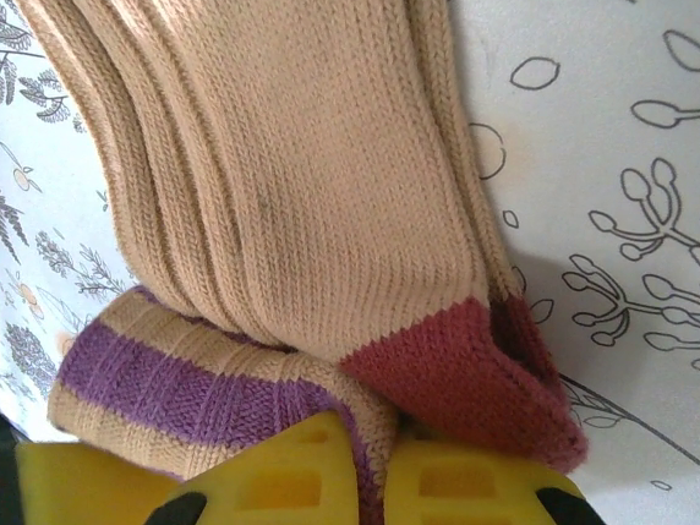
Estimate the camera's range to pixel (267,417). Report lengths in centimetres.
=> The depth is 8.7 cm.
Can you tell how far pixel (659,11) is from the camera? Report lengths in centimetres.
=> About 5.3 cm.
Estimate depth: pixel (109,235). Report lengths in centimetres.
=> 14.7 cm from the camera.
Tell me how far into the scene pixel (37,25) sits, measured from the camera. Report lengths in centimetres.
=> About 9.5 cm.
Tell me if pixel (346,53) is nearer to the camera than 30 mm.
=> No.
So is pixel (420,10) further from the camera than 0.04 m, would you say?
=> Yes.
